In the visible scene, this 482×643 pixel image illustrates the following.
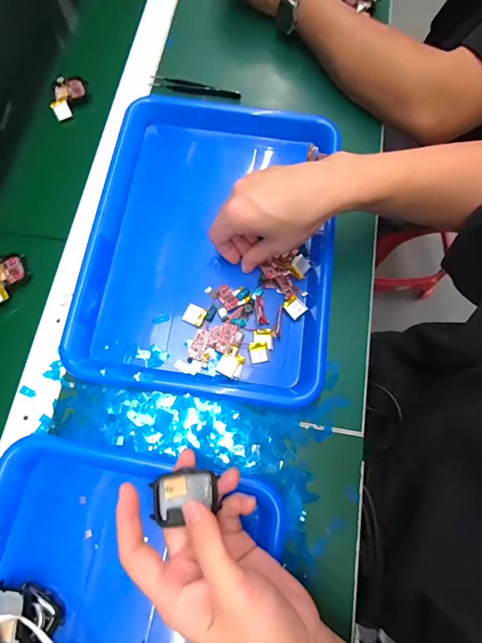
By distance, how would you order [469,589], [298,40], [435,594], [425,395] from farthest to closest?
[298,40] > [425,395] > [435,594] > [469,589]

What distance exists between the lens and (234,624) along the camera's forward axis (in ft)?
0.651

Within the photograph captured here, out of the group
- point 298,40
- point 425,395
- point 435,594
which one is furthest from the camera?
point 298,40

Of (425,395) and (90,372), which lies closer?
(90,372)

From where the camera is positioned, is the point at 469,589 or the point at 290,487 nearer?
the point at 469,589

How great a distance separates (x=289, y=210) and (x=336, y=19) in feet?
0.977

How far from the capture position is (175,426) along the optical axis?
34.2 centimetres

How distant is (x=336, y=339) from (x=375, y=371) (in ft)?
0.484

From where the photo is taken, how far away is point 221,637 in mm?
201

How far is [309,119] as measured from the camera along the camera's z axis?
410mm

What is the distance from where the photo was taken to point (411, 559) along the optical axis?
1.037 feet

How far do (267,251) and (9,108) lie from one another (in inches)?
40.91

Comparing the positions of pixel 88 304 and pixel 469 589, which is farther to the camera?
pixel 88 304

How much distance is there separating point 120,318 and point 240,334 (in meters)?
0.128

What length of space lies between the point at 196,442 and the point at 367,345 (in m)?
0.200

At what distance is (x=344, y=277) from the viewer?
1.296ft

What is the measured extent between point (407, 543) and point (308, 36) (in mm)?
578

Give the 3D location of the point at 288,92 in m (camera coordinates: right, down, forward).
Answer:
(0.065, -0.312, 0.486)

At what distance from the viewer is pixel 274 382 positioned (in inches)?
13.94

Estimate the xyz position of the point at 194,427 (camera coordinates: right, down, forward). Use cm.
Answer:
(-4.5, 10.2, 34.2)

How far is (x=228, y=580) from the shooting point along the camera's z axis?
206 millimetres

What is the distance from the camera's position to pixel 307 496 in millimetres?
330

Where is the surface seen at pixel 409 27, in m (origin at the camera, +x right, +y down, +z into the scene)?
(0.575, -1.004, 1.218)
